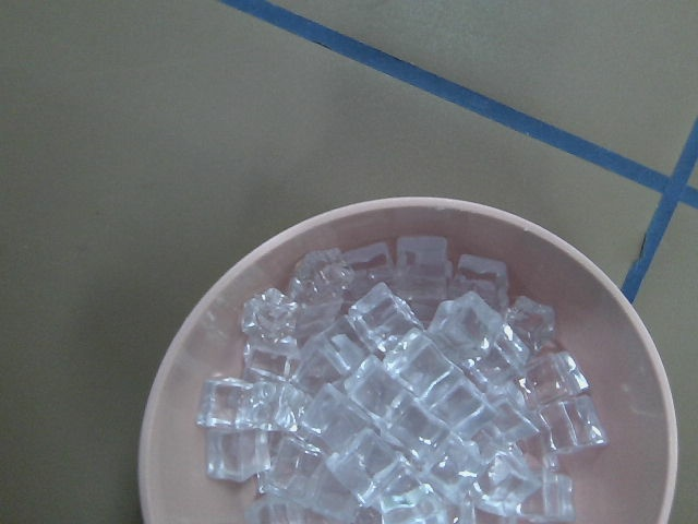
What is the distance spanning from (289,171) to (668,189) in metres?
0.212

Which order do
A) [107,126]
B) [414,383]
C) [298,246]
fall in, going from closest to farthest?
1. [298,246]
2. [414,383]
3. [107,126]

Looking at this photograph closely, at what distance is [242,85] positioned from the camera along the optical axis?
0.269 metres

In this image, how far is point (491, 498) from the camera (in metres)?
0.231

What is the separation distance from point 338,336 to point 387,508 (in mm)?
83

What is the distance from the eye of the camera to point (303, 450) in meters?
0.230

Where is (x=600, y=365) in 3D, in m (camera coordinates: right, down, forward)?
(0.109, 0.046, 0.220)

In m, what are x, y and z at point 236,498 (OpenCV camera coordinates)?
(-0.054, 0.112, 0.237)

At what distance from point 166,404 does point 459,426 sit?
0.417 ft

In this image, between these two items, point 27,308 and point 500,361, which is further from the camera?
point 27,308

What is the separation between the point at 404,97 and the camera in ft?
0.895

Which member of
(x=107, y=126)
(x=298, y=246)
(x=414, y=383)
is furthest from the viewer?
(x=107, y=126)

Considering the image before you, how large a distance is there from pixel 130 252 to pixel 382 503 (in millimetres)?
181

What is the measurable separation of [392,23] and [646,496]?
0.251 meters

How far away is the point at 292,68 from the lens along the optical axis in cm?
26.9

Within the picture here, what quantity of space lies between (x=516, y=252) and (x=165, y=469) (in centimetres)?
16.5

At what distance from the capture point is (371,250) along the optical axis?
23.4 cm

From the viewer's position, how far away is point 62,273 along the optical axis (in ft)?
0.890

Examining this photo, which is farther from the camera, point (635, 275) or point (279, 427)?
point (635, 275)

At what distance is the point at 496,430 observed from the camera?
232 millimetres

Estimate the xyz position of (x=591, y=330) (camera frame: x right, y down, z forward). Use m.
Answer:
(0.103, 0.030, 0.215)

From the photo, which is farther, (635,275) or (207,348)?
(635,275)

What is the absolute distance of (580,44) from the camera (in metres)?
0.275
